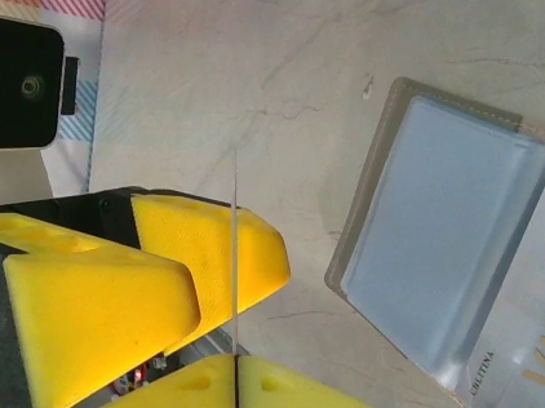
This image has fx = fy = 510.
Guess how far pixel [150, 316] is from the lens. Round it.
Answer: approximately 11 centimetres
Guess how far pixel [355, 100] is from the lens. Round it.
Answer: approximately 25 centimetres
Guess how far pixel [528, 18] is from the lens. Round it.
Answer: approximately 18 centimetres
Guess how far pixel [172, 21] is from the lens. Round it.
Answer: approximately 45 centimetres
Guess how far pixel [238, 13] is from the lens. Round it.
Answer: approximately 35 centimetres
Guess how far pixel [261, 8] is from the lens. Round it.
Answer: approximately 32 centimetres
